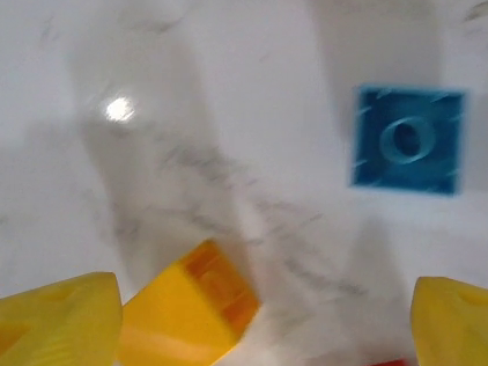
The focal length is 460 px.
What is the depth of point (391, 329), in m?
0.157
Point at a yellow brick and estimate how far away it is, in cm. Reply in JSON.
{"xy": [184, 317], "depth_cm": 14.0}
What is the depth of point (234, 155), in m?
0.169
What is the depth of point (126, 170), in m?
0.179
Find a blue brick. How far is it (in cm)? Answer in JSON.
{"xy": [408, 140], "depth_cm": 13.7}
